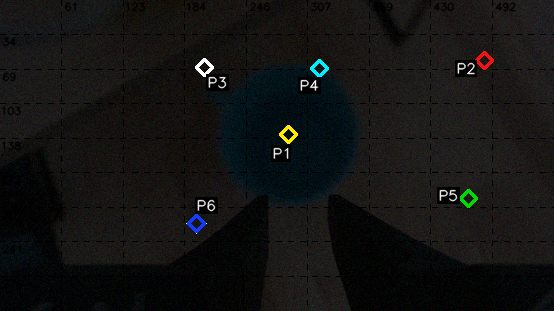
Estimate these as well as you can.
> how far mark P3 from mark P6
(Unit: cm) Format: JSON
{"result_cm": 16.0}
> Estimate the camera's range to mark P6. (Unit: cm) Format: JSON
{"result_cm": 27.5}
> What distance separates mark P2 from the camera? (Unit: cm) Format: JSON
{"result_cm": 25.4}
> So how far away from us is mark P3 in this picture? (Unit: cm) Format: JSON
{"result_cm": 29.3}
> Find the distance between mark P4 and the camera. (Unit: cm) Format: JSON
{"result_cm": 27.4}
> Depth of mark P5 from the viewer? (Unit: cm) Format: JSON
{"result_cm": 24.0}
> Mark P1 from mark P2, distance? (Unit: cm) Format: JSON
{"result_cm": 19.2}
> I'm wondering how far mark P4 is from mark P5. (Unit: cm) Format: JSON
{"result_cm": 17.7}
